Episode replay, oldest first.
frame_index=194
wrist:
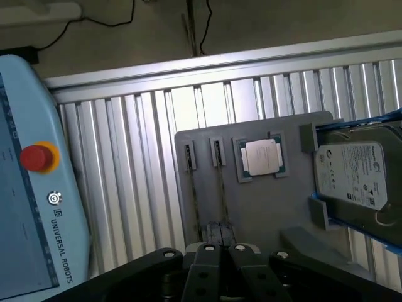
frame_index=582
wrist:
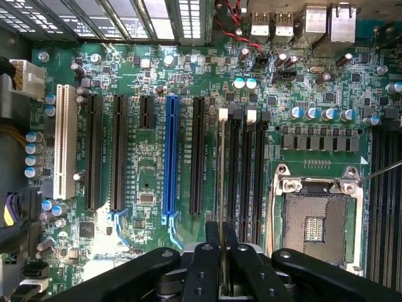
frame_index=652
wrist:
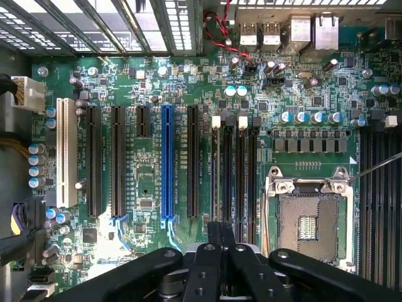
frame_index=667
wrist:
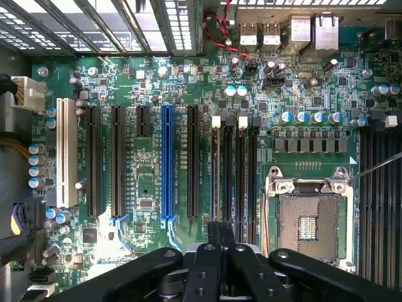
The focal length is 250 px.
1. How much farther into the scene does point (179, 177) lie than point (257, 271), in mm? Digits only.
119
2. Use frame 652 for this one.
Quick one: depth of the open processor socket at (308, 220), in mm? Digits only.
204
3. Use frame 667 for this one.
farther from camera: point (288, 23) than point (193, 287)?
Yes.
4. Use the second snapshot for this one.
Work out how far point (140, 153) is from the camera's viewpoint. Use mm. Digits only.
197
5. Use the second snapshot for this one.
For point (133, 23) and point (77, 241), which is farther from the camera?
point (77, 241)
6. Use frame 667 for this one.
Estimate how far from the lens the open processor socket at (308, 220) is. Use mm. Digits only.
204
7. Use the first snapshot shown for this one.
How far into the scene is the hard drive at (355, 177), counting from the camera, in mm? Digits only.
234
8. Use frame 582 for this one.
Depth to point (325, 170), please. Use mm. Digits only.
196
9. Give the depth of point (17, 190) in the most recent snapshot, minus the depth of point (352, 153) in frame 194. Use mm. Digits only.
-37
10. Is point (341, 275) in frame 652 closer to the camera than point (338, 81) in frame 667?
Yes.
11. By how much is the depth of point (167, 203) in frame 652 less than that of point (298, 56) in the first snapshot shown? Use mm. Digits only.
133
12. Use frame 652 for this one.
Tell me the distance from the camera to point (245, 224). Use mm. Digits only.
204
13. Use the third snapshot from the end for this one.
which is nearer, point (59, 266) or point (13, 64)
point (13, 64)
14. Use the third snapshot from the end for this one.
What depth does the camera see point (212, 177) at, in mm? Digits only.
197
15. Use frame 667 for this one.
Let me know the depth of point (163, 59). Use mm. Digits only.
205
